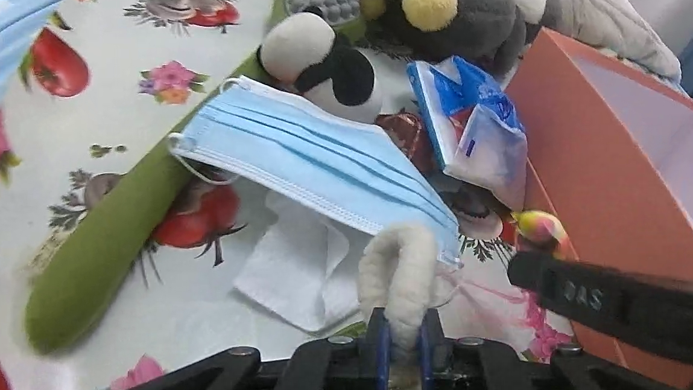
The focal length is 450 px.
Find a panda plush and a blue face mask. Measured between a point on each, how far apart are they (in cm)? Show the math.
Panda plush: at (301, 51), depth ≈ 31.0 cm
Blue face mask: at (344, 168), depth ≈ 26.1 cm
Offset in the image plane ≈ 10.1 cm
Depth offset = 31.0 - 26.1 = 4.9 cm
Straight-line distance = √(offset in the image plane² + depth offset²) = √(10.1² + 4.9²) = 11.2 cm
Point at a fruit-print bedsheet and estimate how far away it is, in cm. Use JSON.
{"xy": [157, 22], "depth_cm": 36.0}
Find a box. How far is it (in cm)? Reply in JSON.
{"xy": [649, 188], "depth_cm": 26.3}
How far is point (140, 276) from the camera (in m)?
0.215
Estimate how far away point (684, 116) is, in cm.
49.6
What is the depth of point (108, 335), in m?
0.186
